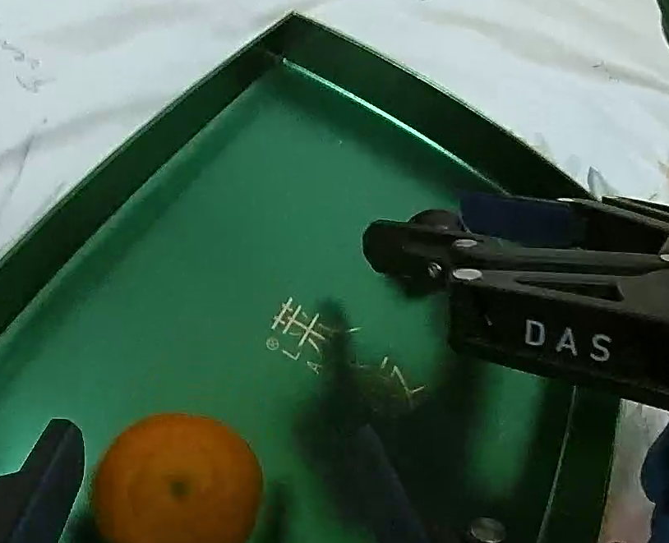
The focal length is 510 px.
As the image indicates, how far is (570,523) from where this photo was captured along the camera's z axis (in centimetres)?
15.9

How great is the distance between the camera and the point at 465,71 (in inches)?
12.73

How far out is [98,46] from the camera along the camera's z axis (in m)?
0.214

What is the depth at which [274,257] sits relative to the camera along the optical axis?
0.649 feet

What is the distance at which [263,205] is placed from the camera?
0.688 feet

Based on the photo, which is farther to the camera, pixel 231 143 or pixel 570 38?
pixel 570 38

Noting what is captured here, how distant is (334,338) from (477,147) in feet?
0.483

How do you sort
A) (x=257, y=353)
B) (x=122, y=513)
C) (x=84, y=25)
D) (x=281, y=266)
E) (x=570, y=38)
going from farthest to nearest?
(x=570, y=38) > (x=84, y=25) > (x=281, y=266) > (x=257, y=353) > (x=122, y=513)

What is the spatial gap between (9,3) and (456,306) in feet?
0.896

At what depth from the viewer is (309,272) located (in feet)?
0.656

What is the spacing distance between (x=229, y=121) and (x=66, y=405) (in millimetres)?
150

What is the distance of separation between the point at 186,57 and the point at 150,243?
11.0cm

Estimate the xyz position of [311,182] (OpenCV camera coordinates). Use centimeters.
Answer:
(-0.9, -4.0, 22.6)

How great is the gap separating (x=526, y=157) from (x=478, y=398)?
0.136 metres

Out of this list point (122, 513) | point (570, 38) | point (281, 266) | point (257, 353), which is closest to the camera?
point (122, 513)

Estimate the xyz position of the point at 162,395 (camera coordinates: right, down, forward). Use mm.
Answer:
(-55, 41, 154)

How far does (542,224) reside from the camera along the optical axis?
0.641 feet

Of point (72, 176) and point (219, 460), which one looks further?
point (72, 176)

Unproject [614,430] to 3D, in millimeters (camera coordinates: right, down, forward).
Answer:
(115, 59, 173)

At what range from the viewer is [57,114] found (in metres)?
0.186

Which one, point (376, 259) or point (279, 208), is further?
point (279, 208)

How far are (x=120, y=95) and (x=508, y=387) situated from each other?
21.4cm

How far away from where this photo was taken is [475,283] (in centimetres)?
11.6
